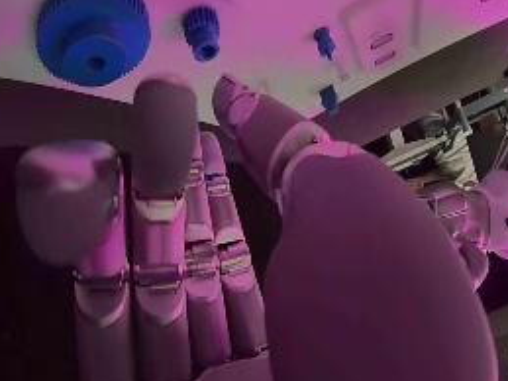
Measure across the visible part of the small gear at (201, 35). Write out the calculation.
Real span ≈ 2.7 cm
Edge pixels: (201, 6), (201, 61)
Span in the image = 61 - 6 = 55 px
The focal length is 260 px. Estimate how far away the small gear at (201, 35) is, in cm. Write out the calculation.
Depth = focal length · real span / span in the image = 260 · 2.7 / 55 = 12.8 cm
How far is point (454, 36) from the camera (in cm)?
25.3
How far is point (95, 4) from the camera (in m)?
0.09
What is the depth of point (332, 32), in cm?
20.0
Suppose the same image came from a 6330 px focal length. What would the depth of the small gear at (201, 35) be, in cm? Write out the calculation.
Depth = focal length · real span / span in the image = 6330 · 2.7 / 55 = 310.7 cm
